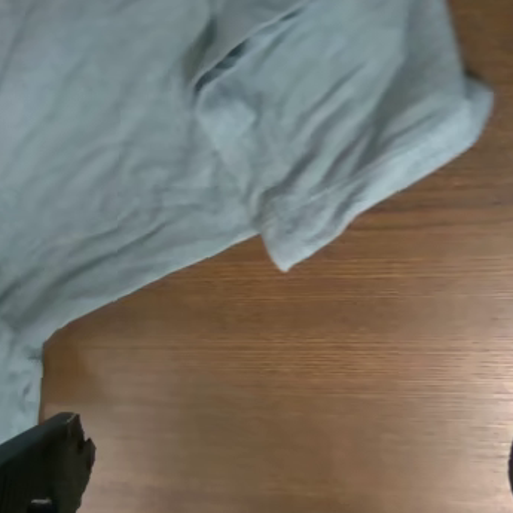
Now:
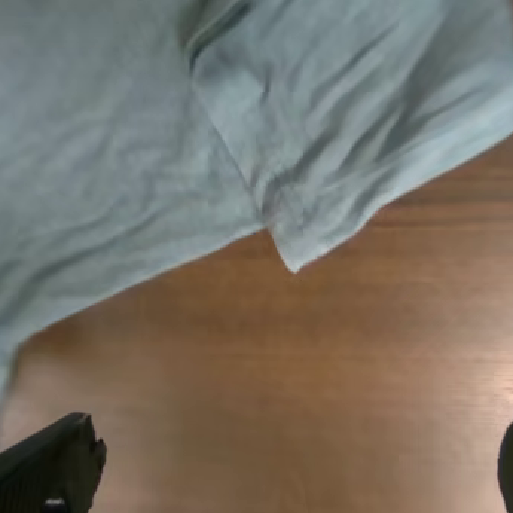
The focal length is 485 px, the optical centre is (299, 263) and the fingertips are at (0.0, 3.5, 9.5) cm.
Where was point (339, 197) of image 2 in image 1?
[321, 206]
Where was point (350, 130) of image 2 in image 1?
[328, 150]
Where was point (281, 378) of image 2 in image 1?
[275, 368]
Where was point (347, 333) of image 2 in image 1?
[331, 325]
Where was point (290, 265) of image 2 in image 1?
[280, 265]
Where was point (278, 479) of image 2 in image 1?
[277, 462]
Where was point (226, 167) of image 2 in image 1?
[225, 182]
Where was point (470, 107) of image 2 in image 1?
[426, 130]
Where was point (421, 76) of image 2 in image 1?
[386, 105]
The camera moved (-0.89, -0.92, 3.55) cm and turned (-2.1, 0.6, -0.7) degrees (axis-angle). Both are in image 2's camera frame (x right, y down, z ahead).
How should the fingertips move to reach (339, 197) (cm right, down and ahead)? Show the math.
Match in image 1: (321, 206)
Lens distortion: small
Corrected for the turn = (321, 206) rotated by (2.1, -0.6, 0.7) degrees = (317, 188)
Parallax in x = 317 - 339 = -22 px
Pixels from centre = 317 - 299 = 18 px
Depth = (focal length · move right - pixels from centre · move ahead) / parallax = (485 · (-0.89) - 18 · 3.55) / (-22) = (-431.65 - 63.9) / (-22) = -495.55 / (-22) = 22.5 cm
Right of the camera = (x - centre x) · depth / focal length = (339 - 299) · 22.5 / 485 = 1.9 cm
Down from the camera = (y - centre y) · depth / focal length = (197 - 263) · 22.5 / 485 = -3.1 cm
Offset = (right, down, depth) - fingertips = (1.9, -3.1, 22.5) - (0.0, 3.5, 9.5) = (1.9, -6.6, 13.0) cm
Would the fingertips close on that exact spot? no
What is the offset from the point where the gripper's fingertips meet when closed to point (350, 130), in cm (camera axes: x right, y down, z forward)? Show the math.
Match in image 1: (328, 150)
Lens distortion: small
Corrected for the turn = (328, 150) rotated by (2.1, -0.6, 0.7) degrees = (325, 131)
Parallax in x = 325 - 350 = -25 px
Pixels from centre = 325 - 299 = 26 px
Depth = (focal length · move right - pixels from centre · move ahead) / parallax = (485 · (-0.89) - 26 · 3.55) / (-25) = (-431.65 - 92.3) / (-25) = -523.95 / (-25) = 21.0 cm
Right of the camera = (x - centre x) · depth / focal length = (350 - 299) · 21.0 / 485 = 2.2 cm
Down from the camera = (y - centre y) · depth / focal length = (130 - 263) · 21.0 / 485 = -5.8 cm
Offset = (right, down, depth) - fingertips = (2.2, -5.8, 21.0) - (0.0, 3.5, 9.5) = (2.2, -9.3, 11.5) cm
Would the fingertips close on that exact spot? no
